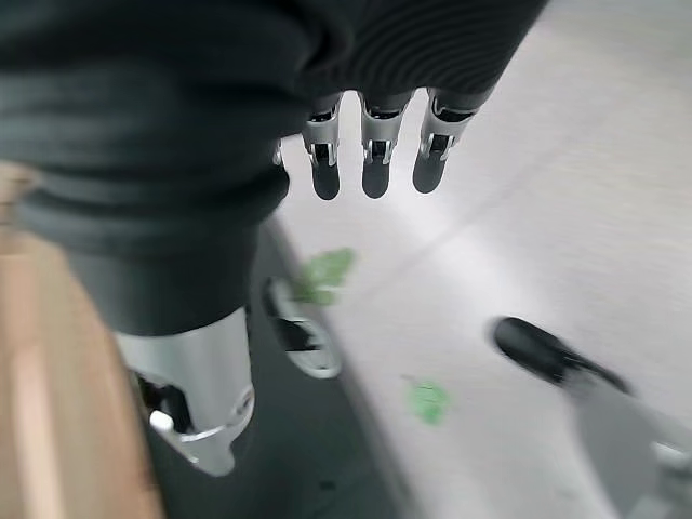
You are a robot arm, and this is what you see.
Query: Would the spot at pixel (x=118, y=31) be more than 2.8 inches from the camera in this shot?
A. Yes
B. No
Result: B. No
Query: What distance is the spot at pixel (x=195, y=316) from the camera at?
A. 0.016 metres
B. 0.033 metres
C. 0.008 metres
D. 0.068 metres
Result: D. 0.068 metres
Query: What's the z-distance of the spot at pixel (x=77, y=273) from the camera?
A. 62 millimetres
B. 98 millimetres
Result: A. 62 millimetres
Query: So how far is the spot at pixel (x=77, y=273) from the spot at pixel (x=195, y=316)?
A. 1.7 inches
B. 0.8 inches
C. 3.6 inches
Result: B. 0.8 inches
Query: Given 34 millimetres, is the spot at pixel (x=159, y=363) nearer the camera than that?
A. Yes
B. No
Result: B. No
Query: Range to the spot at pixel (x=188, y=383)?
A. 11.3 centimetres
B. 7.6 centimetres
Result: B. 7.6 centimetres
